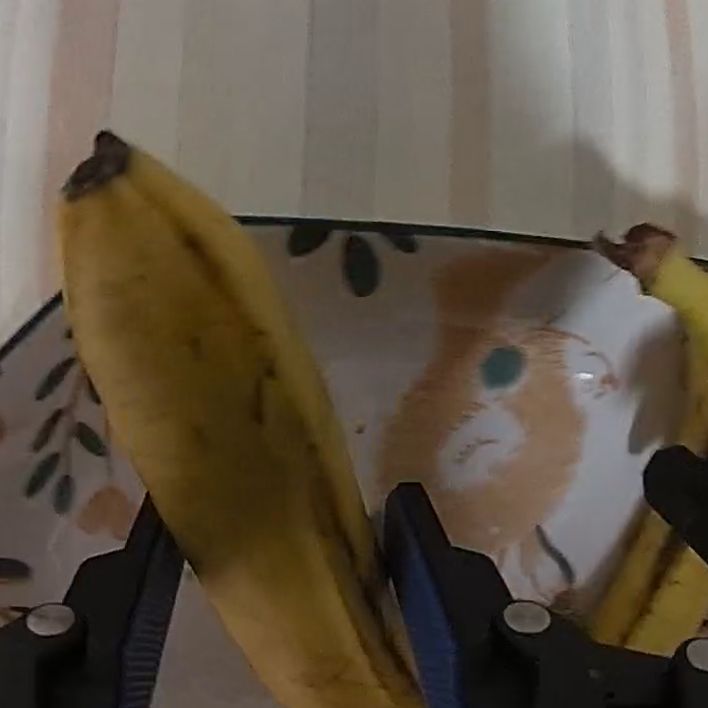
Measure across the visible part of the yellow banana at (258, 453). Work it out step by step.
Physical size ≈ 3.1 cm
Edge pixels: (156, 505), (335, 415)
Size in pixels = √((335 − 156)² + (505 − 415)²) = 200 px
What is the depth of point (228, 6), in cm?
12.9
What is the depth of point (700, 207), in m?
0.169
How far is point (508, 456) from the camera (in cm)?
15.4
